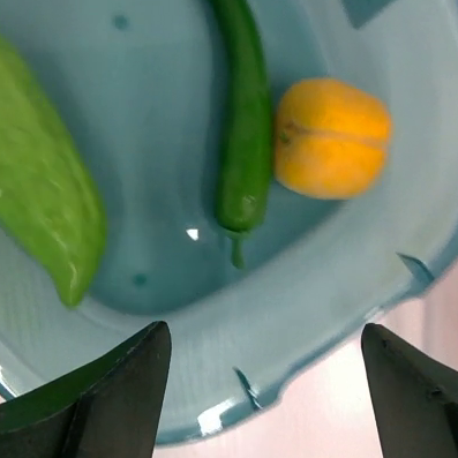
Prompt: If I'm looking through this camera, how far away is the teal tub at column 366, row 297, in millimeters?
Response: 212

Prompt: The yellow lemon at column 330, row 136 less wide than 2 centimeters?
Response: no

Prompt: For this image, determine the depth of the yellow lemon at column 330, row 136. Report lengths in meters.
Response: 0.218

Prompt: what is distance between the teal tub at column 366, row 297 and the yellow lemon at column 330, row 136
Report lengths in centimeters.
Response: 7.9

